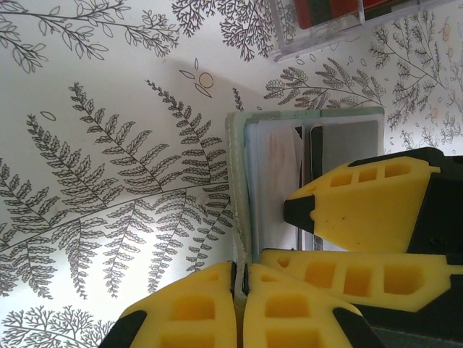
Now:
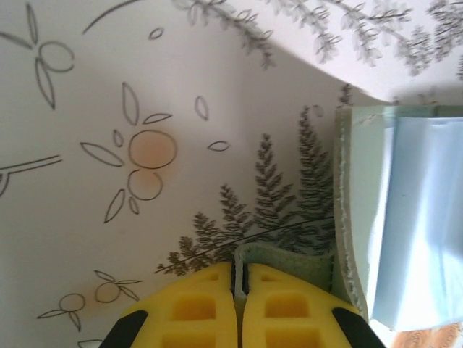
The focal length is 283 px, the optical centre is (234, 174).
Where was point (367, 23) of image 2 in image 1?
[75, 22]
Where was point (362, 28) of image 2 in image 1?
[70, 29]
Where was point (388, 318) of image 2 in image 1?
hidden
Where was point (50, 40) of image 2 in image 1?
out of view
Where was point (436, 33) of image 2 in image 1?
[174, 11]
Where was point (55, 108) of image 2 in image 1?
out of view
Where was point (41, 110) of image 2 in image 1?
out of view
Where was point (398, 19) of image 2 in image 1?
[116, 10]
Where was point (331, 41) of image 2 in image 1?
[34, 50]
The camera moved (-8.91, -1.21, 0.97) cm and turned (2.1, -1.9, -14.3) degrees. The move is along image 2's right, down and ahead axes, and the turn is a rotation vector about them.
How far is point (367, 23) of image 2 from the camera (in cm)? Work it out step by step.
Match in image 1: (75, 22)
Lens distortion: small
Without the rotation = (75, 22) rotated by (-2.1, 1.9, 14.3) degrees = (129, 5)
Disparity in x = 129 − 367 = -238 px
Pixels from centre = 129 − 234 = -105 px
Depth = (focal length × move right − pixels from centre × move ahead) ÷ disparity = (283 × (-8.91) − (-105) × 0.97) ÷ (-238) = (-2521.53 − (-101.85)) ÷ (-238) = -2419.68 ÷ (-238) = 10.2 cm
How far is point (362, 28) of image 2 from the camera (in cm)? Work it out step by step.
Match in image 1: (70, 29)
Lens distortion: small
Without the rotation = (70, 29) rotated by (-2.1, 1.9, 14.3) degrees = (123, 11)
Disparity in x = 123 − 362 = -239 px
Pixels from centre = 123 − 234 = -111 px
Depth = (focal length × move right − pixels from centre × move ahead) ÷ disparity = (283 × (-8.91) − (-111) × 0.97) ÷ (-239) = (-2521.53 − (-107.67)) ÷ (-239) = -2413.86 ÷ (-239) = 10.1 cm
